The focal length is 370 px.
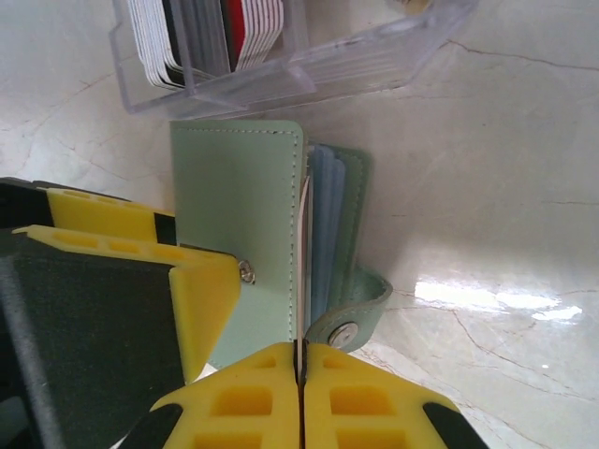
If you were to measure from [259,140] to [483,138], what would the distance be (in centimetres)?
6.8

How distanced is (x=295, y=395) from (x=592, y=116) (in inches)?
4.07

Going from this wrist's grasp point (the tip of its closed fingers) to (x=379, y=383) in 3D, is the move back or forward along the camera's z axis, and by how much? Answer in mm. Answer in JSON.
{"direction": "back", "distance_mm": 23}

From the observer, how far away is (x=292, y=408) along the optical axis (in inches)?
2.45

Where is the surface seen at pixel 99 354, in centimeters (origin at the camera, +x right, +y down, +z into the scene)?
(-4.6, 3.0, 8.7)

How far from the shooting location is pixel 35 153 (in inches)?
8.82

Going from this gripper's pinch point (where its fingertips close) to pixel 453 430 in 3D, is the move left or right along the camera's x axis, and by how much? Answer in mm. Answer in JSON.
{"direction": "right", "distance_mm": 23}

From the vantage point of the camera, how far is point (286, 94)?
0.133 metres

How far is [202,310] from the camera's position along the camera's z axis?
10.4 cm

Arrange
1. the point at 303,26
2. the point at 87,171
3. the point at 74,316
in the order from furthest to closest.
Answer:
the point at 87,171 > the point at 303,26 > the point at 74,316

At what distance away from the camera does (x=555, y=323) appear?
4.48 inches

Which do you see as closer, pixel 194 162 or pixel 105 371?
pixel 105 371

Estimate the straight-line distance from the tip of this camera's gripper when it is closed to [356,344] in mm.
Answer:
48

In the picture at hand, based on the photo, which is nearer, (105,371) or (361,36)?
(105,371)

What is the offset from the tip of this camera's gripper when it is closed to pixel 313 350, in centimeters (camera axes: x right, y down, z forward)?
(0.3, -0.7, -0.9)

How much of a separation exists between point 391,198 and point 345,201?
16 mm

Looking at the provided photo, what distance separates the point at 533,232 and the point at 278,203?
0.256ft

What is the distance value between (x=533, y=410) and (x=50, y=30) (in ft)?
0.891

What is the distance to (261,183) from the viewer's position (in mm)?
120

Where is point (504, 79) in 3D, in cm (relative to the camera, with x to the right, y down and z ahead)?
(5.9, -4.2, 10.3)

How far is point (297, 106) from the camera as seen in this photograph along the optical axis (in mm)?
135

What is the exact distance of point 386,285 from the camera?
0.439 ft

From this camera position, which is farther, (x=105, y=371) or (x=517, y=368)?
(x=517, y=368)

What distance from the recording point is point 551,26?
0.095 meters

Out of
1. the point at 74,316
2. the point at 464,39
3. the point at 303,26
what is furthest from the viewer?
the point at 303,26

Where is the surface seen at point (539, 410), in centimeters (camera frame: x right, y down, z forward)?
(8.3, 6.2, 12.3)

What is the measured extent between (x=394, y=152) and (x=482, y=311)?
6.1 centimetres
